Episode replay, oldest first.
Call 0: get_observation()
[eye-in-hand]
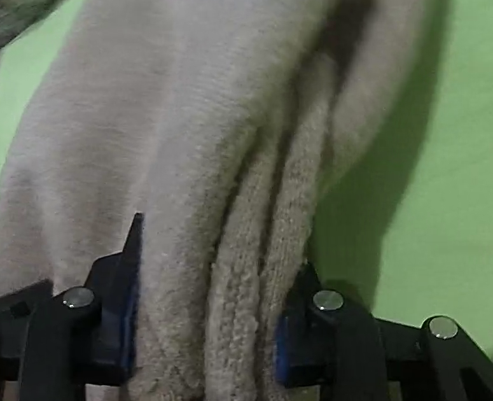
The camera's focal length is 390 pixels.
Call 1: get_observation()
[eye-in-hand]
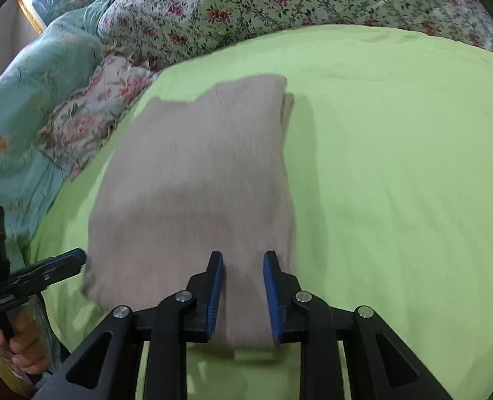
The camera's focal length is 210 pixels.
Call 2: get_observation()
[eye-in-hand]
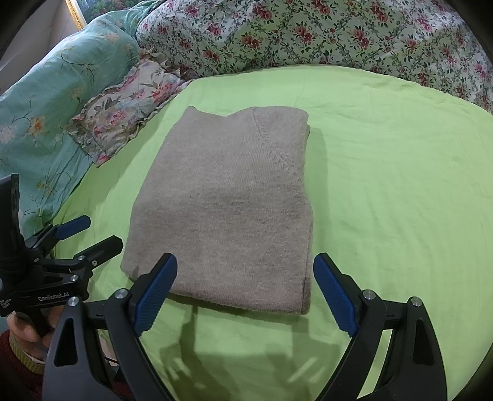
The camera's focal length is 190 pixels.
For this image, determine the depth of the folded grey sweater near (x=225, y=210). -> 0.191 meters
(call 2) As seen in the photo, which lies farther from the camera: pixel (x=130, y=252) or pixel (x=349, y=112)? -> pixel (x=349, y=112)
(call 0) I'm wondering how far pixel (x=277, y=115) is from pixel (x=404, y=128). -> 0.061 meters
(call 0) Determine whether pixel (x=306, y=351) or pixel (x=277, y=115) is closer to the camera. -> pixel (x=306, y=351)
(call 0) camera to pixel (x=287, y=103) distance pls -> 0.113 meters
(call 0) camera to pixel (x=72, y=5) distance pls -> 0.392 meters
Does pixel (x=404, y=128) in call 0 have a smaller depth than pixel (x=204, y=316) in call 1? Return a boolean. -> false
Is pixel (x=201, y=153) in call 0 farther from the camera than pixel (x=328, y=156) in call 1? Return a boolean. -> false
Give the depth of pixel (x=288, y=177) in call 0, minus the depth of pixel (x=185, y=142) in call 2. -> -0.145 meters
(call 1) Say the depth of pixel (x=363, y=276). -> 0.118 meters
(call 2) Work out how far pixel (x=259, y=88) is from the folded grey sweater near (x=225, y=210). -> 0.341 meters
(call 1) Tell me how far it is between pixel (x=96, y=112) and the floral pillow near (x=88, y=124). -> 0.041 meters
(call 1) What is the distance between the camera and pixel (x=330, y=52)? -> 0.258 meters
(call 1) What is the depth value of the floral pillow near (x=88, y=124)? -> 0.446 meters
